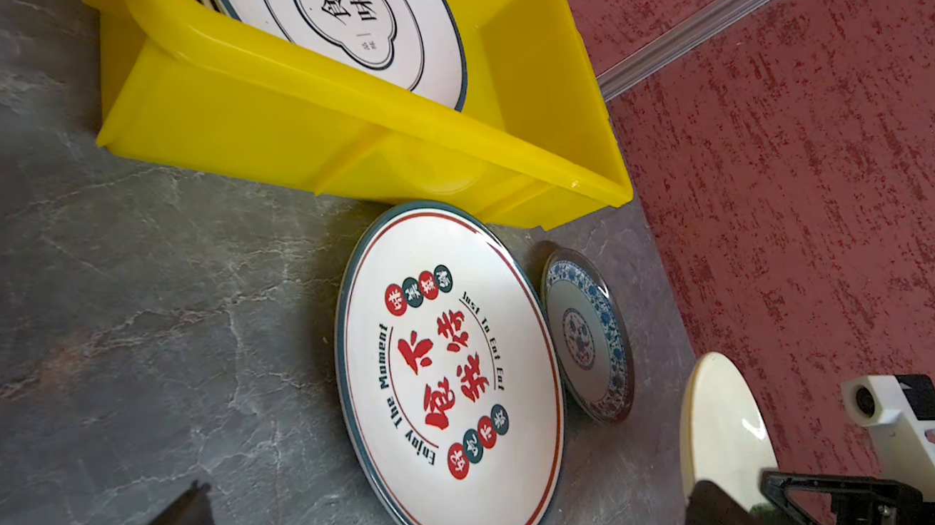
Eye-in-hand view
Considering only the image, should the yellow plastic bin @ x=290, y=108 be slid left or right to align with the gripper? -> right
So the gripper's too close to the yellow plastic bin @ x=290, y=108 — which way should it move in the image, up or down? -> down
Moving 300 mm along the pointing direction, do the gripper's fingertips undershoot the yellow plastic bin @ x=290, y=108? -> no
